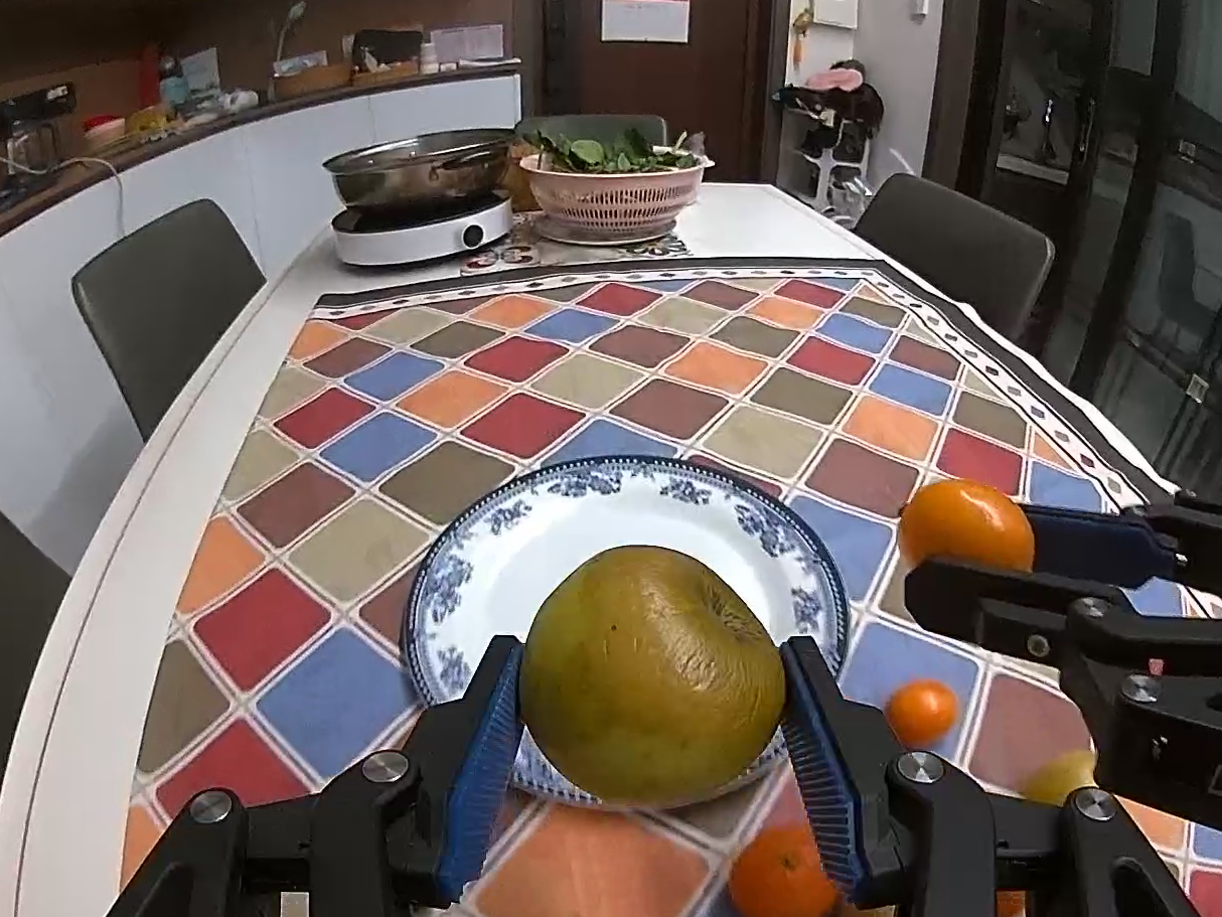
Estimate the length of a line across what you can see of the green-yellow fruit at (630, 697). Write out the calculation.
Real size: about 4.5 cm
Edge pixels: (559, 769), (735, 593)
Size in the image = sqrt((735 - 559)^2 + (769 - 593)^2) = 249 px
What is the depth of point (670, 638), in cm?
9.7
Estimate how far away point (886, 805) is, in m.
0.07
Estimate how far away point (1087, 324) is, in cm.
129.7
